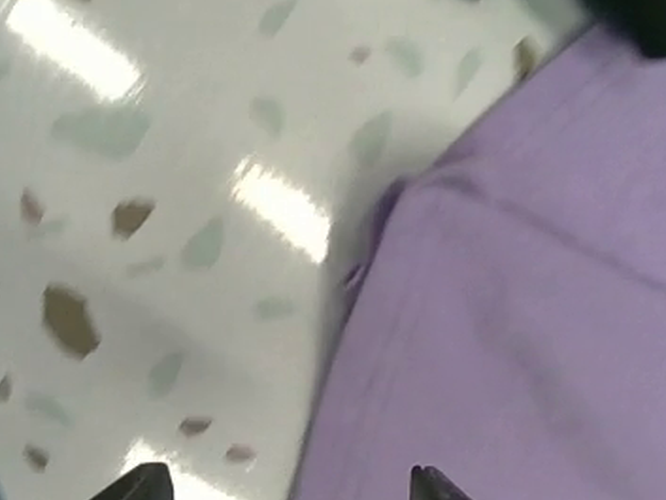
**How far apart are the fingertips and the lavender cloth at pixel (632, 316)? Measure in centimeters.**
15.9 centimetres

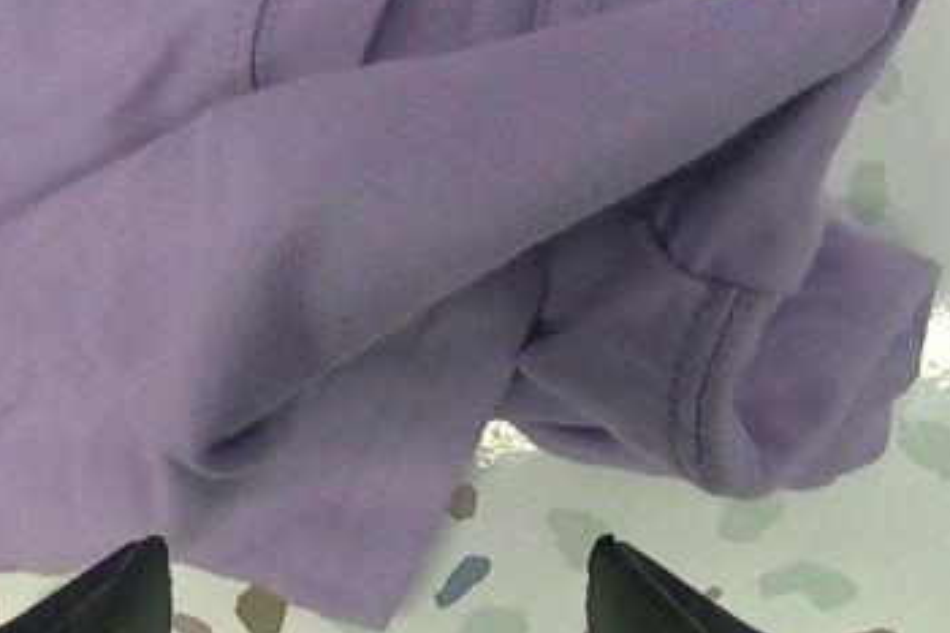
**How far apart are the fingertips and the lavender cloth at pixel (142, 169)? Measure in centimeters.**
10.2 centimetres

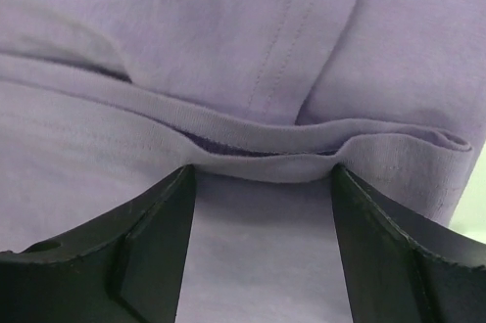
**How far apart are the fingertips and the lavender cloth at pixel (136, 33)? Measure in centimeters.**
7.0 centimetres

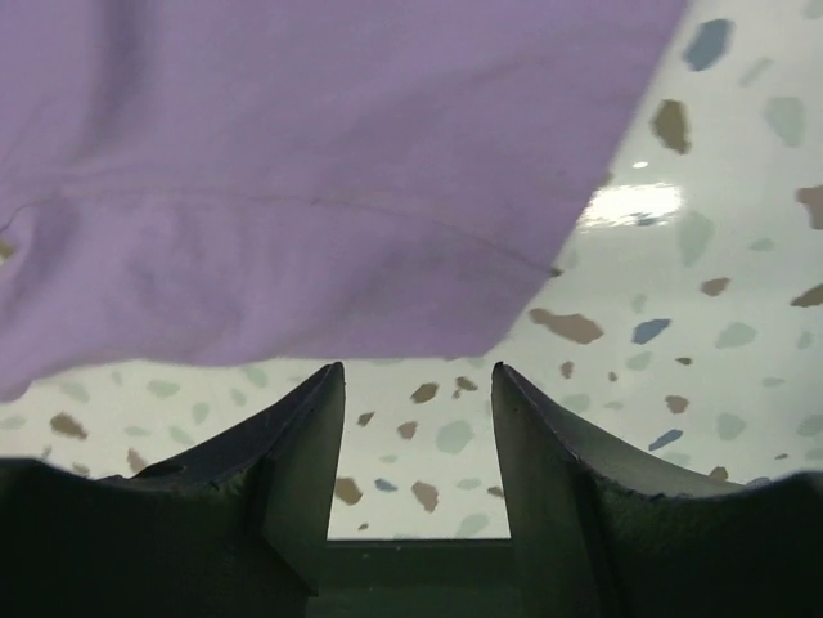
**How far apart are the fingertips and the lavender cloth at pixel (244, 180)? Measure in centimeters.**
10.7 centimetres

